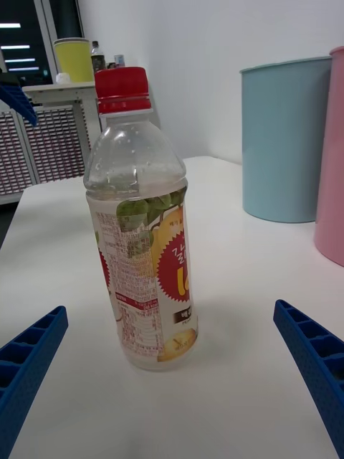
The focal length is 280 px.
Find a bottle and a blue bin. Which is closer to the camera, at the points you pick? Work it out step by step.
Bottle: pixel (135, 193), depth ≈ 15.9 cm
Blue bin: pixel (283, 118), depth ≈ 37.4 cm
Compare the depths: 15.9 < 37.4
Closer to the camera: bottle
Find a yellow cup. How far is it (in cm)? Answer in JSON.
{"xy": [75, 58], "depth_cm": 147.8}
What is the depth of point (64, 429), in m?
0.181
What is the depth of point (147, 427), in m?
0.178
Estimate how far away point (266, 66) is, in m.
0.361
